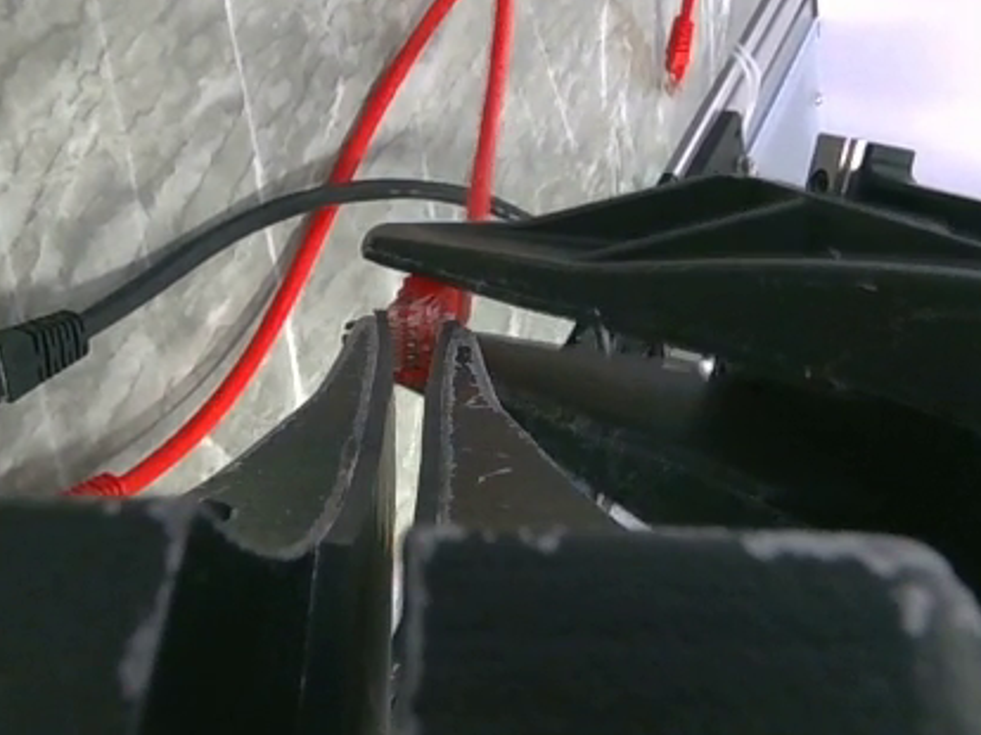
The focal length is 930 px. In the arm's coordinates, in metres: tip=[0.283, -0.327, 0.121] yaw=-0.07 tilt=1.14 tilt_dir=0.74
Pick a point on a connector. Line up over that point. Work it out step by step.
Connector: pixel (17, 359)
Going straight down, the gripper lands at: (422, 346)
Offset right in the image ~ -0.015 m
Offset up in the image ~ -0.015 m
Image right, in the arm's axes = (cos(yaw), sin(yaw)) = (cos(-0.07), sin(-0.07)) = (0.998, -0.070)
Image up, in the arm's axes = (-sin(yaw), cos(yaw)) = (0.070, 0.998)
Move = offset right * image right + offset up * image up = -0.015 * (0.998, -0.070) + (-0.015) * (0.070, 0.998) = (-0.016, -0.014) m
New position = tip + move = (0.283, -0.327) + (-0.016, -0.014) = (0.267, -0.341) m
Distance to move = sqrt((-0.016)**2 + (-0.014)**2) = 0.021 m
Lined up before moving (within 0.02 m)? 0.021 >= 0.02, so no
